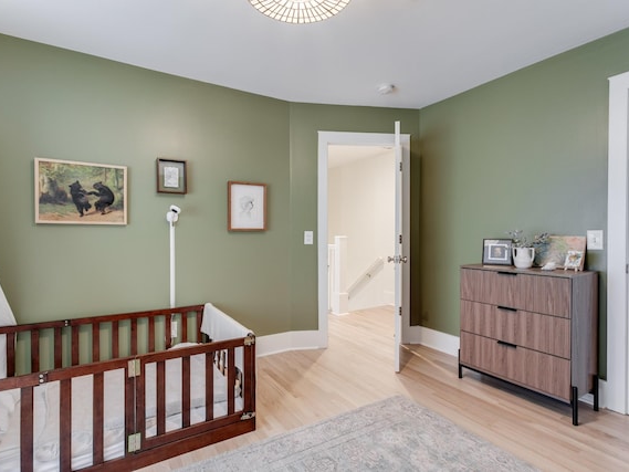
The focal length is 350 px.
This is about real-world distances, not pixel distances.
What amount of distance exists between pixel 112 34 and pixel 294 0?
1366 mm

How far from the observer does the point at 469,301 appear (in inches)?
107

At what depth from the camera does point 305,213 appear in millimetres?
3401

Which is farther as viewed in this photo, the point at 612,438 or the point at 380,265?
the point at 380,265

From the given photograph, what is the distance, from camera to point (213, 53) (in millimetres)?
2417

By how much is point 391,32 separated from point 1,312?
9.67 feet

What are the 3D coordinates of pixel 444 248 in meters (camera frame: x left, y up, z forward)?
(-1.28, -0.12, 3.44)

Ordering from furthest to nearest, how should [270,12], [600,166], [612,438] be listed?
[600,166]
[612,438]
[270,12]

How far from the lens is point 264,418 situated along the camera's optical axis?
7.03 feet

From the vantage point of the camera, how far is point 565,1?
1.94m

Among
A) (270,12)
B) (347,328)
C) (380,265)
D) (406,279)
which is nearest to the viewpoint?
(270,12)

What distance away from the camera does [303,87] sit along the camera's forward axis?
9.91 ft

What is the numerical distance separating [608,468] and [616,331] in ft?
2.98

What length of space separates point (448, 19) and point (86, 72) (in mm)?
2424

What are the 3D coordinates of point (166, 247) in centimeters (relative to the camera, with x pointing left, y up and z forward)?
(118, -9, 272)

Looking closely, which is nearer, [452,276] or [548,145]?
[548,145]

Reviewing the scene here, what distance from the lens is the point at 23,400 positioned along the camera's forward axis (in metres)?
1.43

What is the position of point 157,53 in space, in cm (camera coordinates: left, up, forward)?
(111, 128, 241)

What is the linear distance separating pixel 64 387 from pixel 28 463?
325mm

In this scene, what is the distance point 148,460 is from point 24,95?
7.71ft

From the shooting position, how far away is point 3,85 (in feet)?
7.04

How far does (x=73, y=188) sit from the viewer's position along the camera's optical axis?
234 centimetres

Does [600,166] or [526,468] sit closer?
[526,468]
